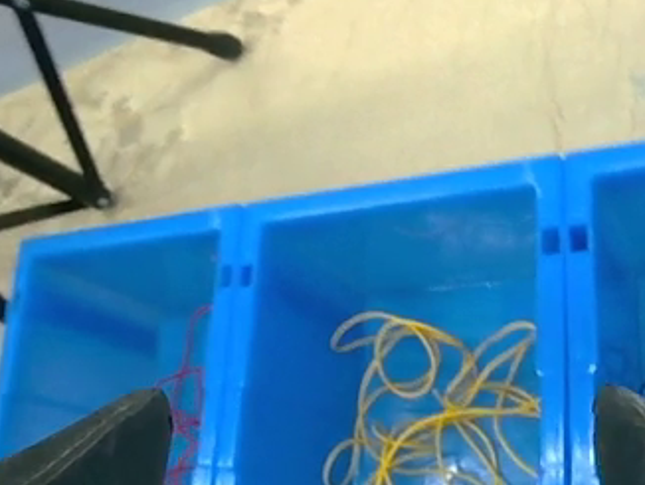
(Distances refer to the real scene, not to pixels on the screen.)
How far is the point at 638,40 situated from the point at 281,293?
0.243 metres

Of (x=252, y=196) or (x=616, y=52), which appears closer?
(x=616, y=52)

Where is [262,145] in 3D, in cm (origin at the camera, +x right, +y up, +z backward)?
(-4.0, 6.5, -54.1)

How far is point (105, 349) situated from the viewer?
1.574 feet

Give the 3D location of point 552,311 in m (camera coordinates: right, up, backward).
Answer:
(0.086, -0.026, -0.285)

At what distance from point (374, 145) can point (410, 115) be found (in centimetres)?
2.9

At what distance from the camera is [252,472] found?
1.114 feet

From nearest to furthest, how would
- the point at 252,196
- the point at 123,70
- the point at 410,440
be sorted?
the point at 410,440
the point at 252,196
the point at 123,70

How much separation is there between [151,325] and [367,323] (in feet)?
0.522

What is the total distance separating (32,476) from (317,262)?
0.296 metres

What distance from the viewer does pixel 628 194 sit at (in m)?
0.303

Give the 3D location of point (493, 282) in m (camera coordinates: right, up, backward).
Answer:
(0.091, -0.021, -0.407)

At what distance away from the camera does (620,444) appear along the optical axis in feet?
0.411

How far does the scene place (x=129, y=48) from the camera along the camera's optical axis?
2.126 feet

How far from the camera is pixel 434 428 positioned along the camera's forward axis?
15.81 inches

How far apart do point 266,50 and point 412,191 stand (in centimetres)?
27.5

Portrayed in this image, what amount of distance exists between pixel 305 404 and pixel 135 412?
25.8 cm

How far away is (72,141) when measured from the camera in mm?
534

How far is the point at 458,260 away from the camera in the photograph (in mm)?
383

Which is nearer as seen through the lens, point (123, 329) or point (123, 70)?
point (123, 329)

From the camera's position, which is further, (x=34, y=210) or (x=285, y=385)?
(x=34, y=210)

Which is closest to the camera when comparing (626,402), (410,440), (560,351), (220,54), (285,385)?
(626,402)

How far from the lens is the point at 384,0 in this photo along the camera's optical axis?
0.531 m
